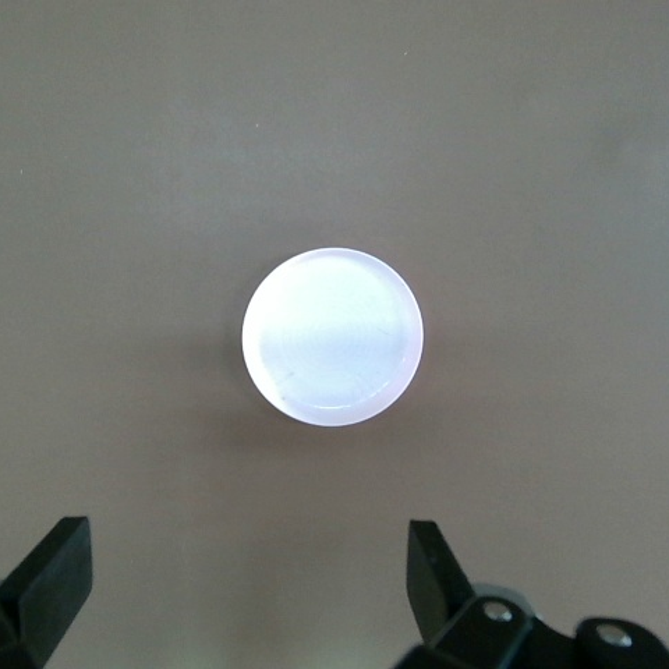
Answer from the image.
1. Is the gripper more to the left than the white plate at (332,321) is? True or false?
true
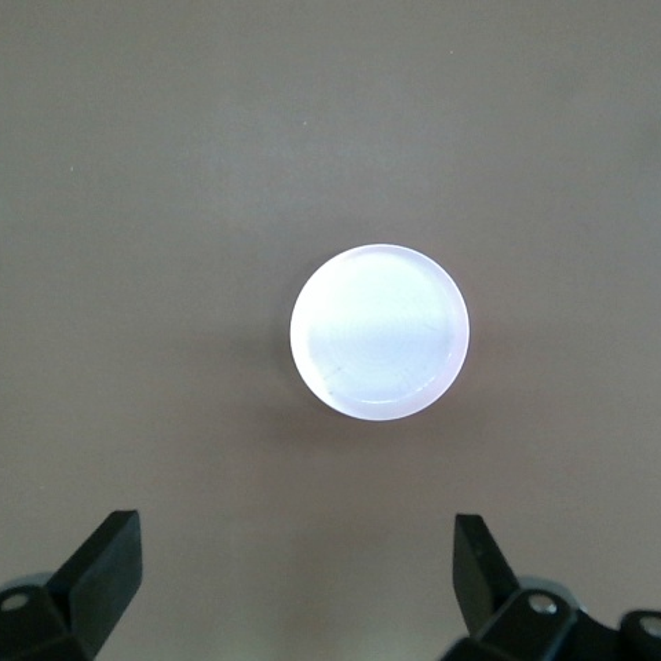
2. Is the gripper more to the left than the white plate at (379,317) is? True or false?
true
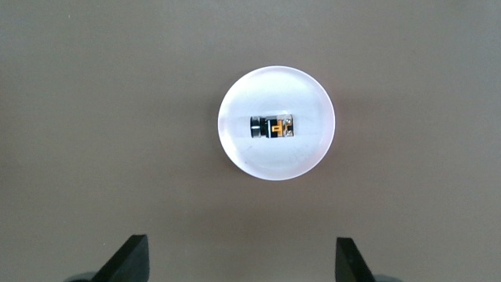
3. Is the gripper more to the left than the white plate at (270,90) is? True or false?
true
